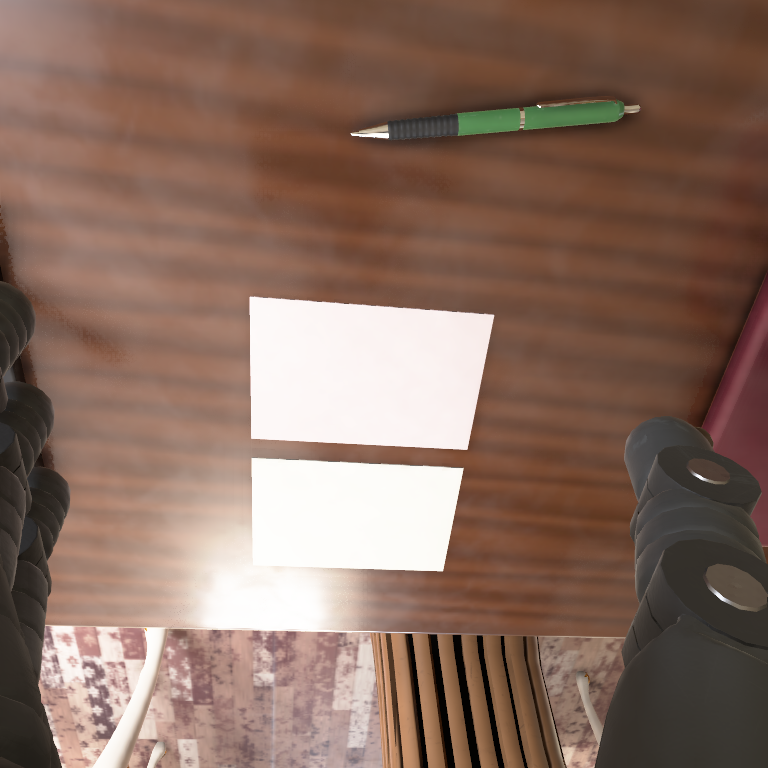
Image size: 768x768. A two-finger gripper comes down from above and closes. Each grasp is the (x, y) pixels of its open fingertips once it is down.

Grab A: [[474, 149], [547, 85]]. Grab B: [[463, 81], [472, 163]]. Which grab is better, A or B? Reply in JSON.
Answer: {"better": "B", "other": "slips"}

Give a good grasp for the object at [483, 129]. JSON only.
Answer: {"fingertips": [[493, 156], [494, 83]]}

